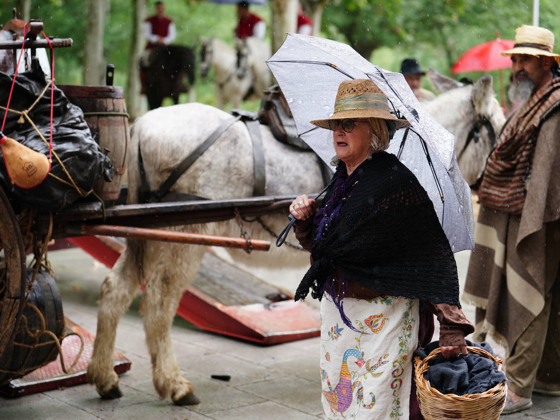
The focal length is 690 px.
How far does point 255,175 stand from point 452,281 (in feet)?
7.40

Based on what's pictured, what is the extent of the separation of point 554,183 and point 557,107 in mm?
478

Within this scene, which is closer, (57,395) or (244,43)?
(57,395)

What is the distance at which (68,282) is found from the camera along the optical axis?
8.25m

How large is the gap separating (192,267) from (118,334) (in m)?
1.82

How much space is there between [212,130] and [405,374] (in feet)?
8.21

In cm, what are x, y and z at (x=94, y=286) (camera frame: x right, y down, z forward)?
(-219, 90, 809)

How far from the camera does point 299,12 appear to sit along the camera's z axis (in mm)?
17569

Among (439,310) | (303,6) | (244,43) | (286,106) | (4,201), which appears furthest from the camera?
(303,6)

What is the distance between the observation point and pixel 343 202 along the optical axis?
117 inches

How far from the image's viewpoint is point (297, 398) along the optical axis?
4.77 m

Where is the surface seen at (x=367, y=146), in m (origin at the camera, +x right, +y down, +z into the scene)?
(0.38, -0.28, 2.98)

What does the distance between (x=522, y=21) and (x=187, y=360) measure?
61.6 ft

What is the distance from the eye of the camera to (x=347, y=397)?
2958 mm

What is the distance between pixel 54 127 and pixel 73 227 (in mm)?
638

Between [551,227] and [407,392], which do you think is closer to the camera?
[407,392]

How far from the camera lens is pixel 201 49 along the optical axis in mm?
17089

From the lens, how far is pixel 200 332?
6.44m

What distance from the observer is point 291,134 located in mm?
4986

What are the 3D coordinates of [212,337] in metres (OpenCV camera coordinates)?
(-0.62, 1.16, 6.27)

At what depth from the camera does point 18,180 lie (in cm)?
339

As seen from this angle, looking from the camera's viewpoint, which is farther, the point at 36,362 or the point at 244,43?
the point at 244,43

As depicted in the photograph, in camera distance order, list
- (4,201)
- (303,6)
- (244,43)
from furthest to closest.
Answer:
(303,6) > (244,43) > (4,201)
